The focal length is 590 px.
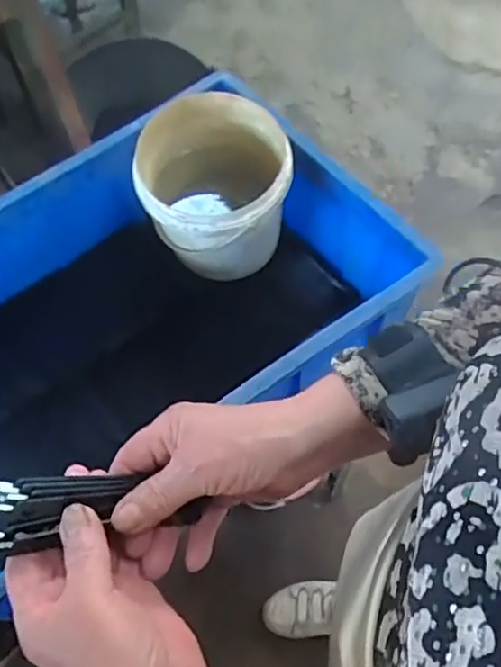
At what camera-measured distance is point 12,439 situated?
64.9 cm

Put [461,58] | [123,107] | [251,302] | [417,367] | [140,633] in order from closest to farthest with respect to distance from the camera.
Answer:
[140,633]
[417,367]
[251,302]
[123,107]
[461,58]

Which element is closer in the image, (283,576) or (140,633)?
(140,633)

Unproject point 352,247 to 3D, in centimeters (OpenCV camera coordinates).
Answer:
(11.7, -9.8, 67.9)

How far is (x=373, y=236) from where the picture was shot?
62.5cm

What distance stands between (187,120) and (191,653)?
1.754ft

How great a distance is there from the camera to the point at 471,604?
176mm

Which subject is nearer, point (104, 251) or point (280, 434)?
point (280, 434)

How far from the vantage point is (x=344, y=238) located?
27.14 inches

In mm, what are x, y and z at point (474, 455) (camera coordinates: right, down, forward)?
(77, 42, 200)

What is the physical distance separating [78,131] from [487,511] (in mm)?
1264

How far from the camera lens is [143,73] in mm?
1638

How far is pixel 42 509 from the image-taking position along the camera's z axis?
1.085 feet

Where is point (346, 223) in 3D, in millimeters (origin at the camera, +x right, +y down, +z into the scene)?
(109, -124, 671)

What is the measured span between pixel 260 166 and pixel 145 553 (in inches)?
19.80

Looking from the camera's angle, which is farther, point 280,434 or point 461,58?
point 461,58

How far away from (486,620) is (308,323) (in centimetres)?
55.5

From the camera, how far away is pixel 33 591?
0.316 metres

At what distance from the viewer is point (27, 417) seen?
656mm

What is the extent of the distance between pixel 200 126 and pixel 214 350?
254 millimetres

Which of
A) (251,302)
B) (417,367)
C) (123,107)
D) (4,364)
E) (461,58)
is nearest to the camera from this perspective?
(417,367)

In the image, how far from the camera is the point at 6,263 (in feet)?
2.234

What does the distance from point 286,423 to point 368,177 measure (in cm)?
164.6
